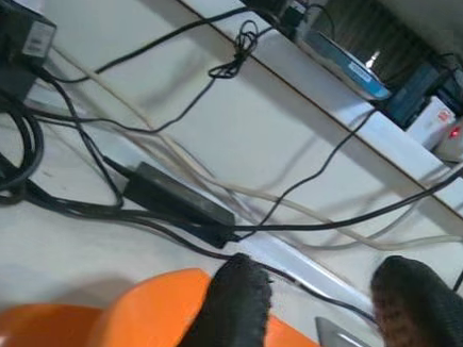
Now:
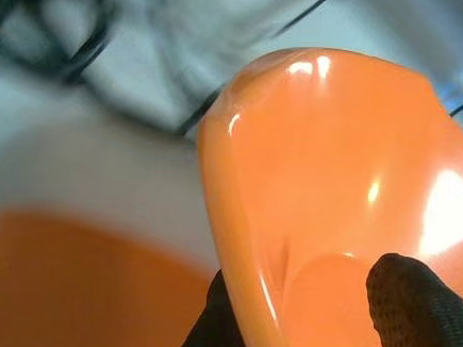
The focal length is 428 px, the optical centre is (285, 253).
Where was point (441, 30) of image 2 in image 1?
[313, 83]
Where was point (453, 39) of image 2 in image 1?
[325, 89]
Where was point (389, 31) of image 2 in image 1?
[273, 89]
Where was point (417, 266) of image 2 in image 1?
on the gripper
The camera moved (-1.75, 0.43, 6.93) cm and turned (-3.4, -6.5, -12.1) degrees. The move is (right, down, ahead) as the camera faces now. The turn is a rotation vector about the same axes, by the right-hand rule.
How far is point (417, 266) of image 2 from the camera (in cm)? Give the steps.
Same point in image 1: it moves with the camera, so can't triangulate
Depth ~ 8.8 cm
